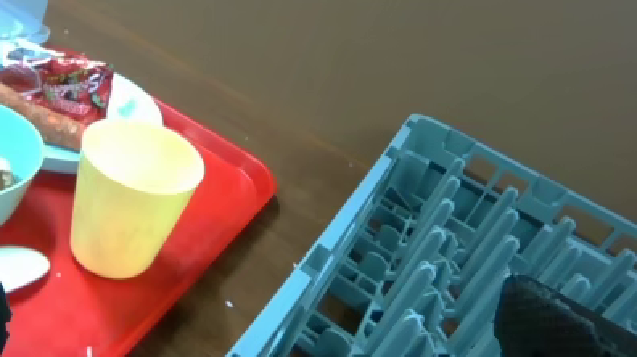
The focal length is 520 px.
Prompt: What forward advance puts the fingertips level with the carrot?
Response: About 29.9 centimetres, forward only.

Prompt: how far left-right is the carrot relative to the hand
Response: It comes to 15.4 centimetres to the left.

